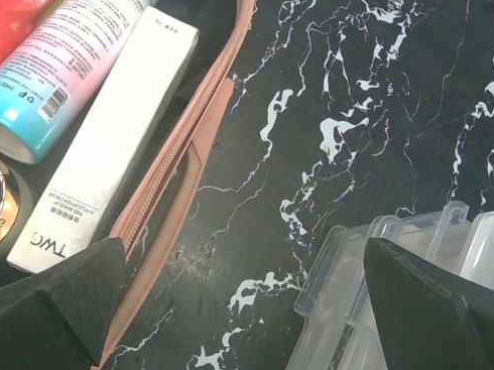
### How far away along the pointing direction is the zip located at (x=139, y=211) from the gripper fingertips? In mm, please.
Still 42 mm.

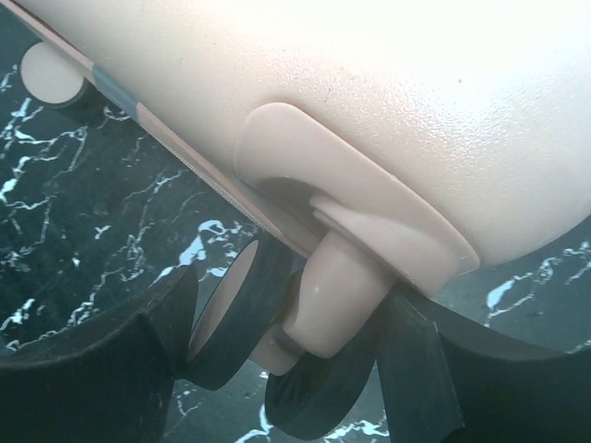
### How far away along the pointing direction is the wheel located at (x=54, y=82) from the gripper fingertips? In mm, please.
Still 198 mm.

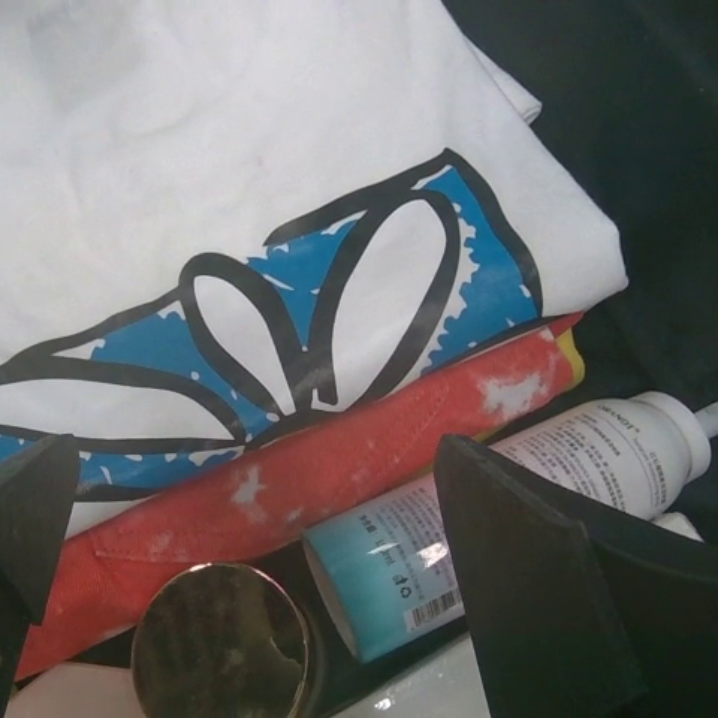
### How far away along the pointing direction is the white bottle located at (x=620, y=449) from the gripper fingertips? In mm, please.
Still 30 mm.

